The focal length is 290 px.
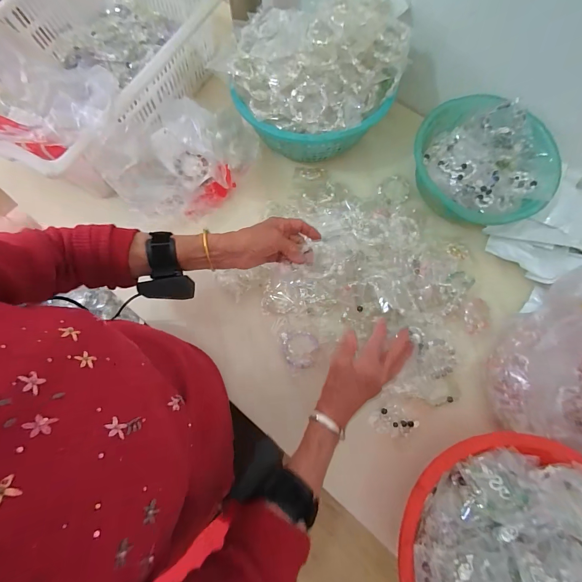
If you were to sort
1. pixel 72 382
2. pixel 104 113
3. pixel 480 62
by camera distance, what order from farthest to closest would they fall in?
pixel 480 62, pixel 104 113, pixel 72 382

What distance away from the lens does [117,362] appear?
0.846ft

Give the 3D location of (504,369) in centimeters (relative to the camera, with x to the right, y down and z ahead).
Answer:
(33.3, 12.2, 44.6)

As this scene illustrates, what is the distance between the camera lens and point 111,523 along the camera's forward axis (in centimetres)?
17.8

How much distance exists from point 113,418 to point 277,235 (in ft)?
0.907

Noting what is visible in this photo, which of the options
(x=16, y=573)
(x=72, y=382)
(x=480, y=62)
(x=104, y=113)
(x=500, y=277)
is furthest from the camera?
(x=480, y=62)

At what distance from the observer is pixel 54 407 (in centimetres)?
18.9

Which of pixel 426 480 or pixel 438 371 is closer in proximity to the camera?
pixel 426 480

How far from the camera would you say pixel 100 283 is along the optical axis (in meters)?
0.382

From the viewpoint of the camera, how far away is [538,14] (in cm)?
58.7

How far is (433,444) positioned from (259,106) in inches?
24.59

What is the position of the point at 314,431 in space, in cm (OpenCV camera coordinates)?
(2.8, 17.4, 35.4)

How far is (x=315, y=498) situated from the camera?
309mm

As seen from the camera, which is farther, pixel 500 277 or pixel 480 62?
pixel 480 62

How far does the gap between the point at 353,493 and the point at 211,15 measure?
914mm

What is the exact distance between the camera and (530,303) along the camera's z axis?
50.5 centimetres

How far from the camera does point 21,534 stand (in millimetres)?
140

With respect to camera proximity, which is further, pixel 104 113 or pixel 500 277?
pixel 500 277

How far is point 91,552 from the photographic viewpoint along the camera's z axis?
162 mm

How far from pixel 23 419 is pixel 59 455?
0.030 m

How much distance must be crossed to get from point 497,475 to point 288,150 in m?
0.594

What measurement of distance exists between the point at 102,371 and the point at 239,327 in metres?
0.319

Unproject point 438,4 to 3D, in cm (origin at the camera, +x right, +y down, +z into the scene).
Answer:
(28.3, -54.8, 54.8)
